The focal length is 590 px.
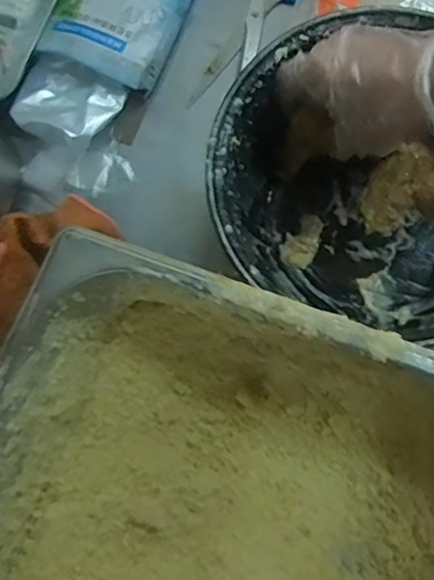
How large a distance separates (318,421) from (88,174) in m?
0.29

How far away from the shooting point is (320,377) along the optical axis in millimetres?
456

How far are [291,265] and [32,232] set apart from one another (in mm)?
208

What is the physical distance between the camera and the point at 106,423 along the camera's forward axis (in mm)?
460

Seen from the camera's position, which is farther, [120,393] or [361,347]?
[120,393]

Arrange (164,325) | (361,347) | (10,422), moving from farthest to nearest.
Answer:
(164,325) → (10,422) → (361,347)

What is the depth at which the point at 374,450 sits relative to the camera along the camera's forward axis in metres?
0.45

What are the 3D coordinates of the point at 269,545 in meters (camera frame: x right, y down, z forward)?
(0.041, 0.183, 0.453)

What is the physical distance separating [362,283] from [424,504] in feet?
0.55

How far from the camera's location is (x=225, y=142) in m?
0.40

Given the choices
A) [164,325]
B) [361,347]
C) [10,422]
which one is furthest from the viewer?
[164,325]

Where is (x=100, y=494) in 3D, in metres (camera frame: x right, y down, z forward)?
(-0.079, 0.142, 0.456)

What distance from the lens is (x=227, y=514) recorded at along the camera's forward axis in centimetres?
45.6

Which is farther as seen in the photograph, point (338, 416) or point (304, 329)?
point (338, 416)

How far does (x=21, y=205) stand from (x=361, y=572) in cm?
39.9

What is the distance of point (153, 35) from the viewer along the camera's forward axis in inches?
20.08

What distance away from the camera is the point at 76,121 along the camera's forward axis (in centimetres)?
50.5

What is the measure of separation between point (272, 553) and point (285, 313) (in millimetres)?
203

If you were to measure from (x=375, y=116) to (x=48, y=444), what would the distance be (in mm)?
315

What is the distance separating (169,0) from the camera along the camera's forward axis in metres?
0.51

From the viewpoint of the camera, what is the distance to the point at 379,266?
48.1 cm

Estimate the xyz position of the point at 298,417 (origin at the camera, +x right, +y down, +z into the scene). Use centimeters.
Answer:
(6.4, 9.6, 46.1)

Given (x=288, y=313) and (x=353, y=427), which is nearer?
(x=288, y=313)
